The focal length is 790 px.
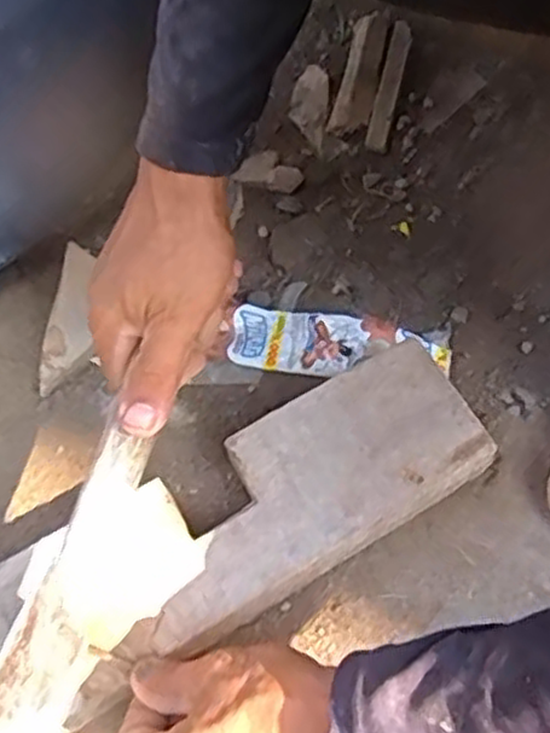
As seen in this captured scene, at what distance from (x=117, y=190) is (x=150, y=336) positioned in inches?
13.86

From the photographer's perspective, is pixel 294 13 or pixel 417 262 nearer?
pixel 294 13

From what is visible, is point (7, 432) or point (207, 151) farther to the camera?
point (7, 432)

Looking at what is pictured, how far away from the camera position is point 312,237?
0.648 metres

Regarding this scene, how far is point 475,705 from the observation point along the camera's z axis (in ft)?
0.988

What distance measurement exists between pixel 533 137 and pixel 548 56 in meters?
0.075

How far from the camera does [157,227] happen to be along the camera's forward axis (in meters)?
0.412

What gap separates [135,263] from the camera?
1.340 ft

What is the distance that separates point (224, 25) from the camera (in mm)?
372

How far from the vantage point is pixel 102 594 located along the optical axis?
0.469 meters

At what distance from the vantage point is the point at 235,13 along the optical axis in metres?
0.372

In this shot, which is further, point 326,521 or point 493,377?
point 493,377

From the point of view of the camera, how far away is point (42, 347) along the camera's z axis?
60.3cm

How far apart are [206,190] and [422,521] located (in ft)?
0.854

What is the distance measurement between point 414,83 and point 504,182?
0.125 meters

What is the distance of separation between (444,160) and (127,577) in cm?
40.9

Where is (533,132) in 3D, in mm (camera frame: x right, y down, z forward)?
(218, -198, 632)

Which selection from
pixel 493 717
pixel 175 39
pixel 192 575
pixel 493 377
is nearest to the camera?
pixel 493 717

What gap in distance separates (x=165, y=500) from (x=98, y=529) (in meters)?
0.041

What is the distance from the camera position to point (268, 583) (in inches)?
18.36

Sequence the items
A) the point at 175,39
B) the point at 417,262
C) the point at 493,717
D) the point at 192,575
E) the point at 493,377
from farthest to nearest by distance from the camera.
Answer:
the point at 417,262, the point at 493,377, the point at 192,575, the point at 175,39, the point at 493,717

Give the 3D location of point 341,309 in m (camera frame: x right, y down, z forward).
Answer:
(0.052, -0.045, 0.609)

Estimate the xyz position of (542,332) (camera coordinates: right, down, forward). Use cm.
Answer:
(19.8, -2.5, 56.8)
